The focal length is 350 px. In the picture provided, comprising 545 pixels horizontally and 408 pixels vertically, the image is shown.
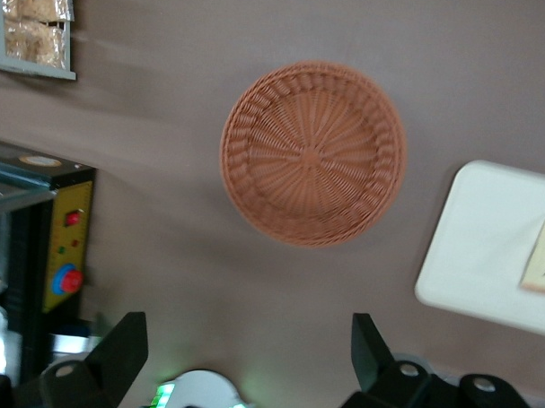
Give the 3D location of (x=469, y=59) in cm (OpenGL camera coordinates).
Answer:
(31.0, 22.8, -54.2)

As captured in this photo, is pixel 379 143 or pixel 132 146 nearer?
pixel 379 143

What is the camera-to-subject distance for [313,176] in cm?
60.0

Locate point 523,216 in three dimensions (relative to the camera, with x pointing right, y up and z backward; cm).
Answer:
(42.9, -2.2, -58.4)

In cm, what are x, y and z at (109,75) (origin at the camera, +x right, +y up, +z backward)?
(-28.8, 22.7, -61.7)

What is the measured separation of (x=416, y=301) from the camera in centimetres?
64.4

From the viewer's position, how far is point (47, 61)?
579 millimetres

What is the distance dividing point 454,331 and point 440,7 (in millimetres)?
564

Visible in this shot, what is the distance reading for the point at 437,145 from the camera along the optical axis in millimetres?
577

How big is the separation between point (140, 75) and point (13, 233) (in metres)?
0.334

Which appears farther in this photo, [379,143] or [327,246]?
[327,246]

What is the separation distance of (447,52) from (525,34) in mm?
113

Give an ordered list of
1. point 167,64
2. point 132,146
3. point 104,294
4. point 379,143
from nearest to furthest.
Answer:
point 379,143 < point 167,64 < point 132,146 < point 104,294

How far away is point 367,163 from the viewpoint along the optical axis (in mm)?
583

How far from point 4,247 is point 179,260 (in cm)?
28.6

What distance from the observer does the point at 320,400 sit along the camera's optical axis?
0.717 meters

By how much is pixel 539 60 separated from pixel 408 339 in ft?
1.718

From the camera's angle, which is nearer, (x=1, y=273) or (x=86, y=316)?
(x=1, y=273)

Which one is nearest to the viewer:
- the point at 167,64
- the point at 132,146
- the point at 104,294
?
the point at 167,64

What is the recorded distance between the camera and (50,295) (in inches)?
24.23

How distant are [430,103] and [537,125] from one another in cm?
17.3

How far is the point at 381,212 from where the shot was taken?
55.5 centimetres

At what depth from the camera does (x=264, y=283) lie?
673 millimetres
